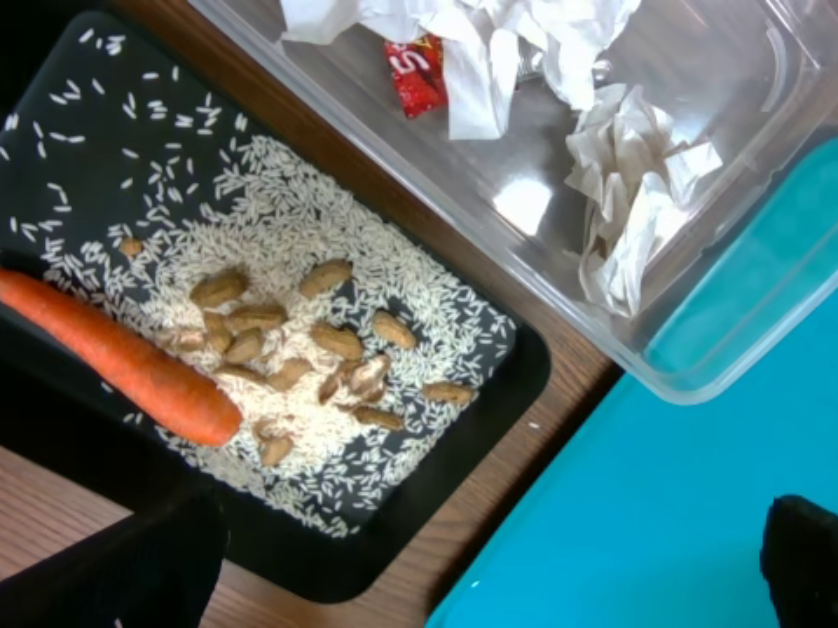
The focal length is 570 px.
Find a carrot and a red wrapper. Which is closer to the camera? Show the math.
Carrot: at (163, 384), depth ≈ 26.8 cm
Red wrapper: at (414, 58), depth ≈ 22.5 cm
Depths: 22.5 < 26.8
Closer to the camera: red wrapper
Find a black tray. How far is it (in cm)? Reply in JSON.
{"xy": [18, 393], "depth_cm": 27.1}
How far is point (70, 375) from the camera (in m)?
0.281
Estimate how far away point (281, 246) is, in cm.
27.4
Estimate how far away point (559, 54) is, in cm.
21.9
